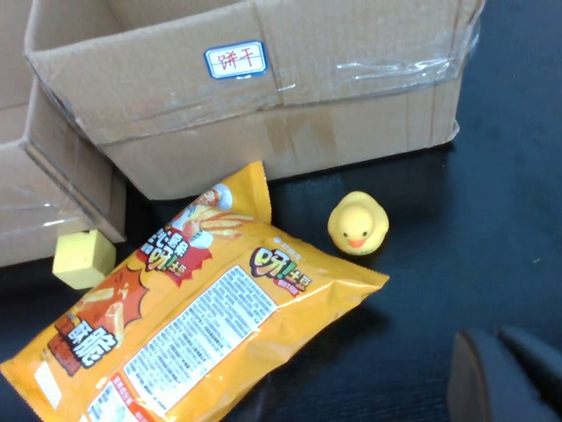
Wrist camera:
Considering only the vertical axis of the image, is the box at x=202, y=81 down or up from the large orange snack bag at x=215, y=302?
up
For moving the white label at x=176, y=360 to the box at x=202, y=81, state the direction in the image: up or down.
up
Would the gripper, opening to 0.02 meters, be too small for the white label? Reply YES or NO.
YES.
